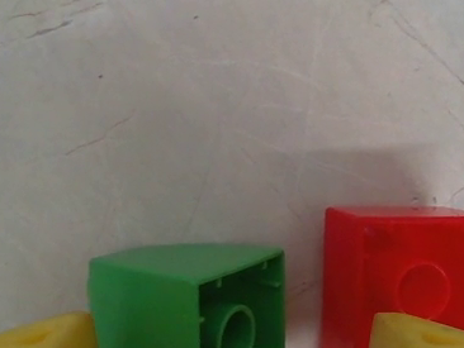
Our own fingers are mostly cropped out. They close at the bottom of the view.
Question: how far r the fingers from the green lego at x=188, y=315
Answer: 1.1 centimeters

